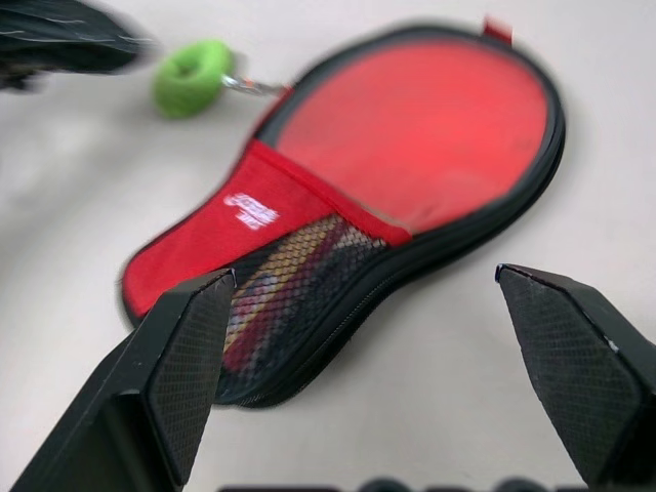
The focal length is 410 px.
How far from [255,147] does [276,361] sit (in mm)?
114

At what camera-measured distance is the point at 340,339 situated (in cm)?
16.2

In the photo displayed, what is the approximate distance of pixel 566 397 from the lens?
0.076 metres

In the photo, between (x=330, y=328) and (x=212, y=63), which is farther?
(x=212, y=63)

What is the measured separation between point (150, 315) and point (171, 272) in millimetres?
127

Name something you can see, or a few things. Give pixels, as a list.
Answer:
- green ball charm (190,73)

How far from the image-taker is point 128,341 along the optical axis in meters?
0.067

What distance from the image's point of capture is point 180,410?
6.9 cm

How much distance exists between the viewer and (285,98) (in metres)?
0.238

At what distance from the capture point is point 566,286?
0.260ft

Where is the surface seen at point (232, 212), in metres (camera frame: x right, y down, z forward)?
(-0.044, -0.016, 0.198)

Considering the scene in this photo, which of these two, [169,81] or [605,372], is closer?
[605,372]

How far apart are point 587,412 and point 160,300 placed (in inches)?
3.13

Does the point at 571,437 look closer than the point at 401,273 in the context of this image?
Yes

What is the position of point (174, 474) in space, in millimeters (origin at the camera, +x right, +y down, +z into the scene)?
(-25, 38, 67)

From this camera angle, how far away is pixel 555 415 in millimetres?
80

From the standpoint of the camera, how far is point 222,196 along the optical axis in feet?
0.674

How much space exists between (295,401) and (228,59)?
0.230 meters
